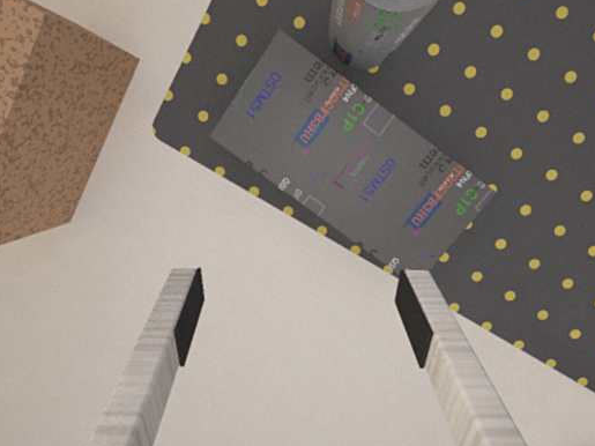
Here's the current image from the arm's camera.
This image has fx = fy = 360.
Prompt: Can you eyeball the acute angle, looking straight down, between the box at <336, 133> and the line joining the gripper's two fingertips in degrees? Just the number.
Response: 35

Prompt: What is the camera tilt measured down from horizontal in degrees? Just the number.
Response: 77

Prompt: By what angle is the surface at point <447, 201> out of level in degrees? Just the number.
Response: 0

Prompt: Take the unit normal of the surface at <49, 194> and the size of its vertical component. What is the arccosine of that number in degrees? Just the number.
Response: 90

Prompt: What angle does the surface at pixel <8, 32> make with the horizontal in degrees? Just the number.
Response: 0

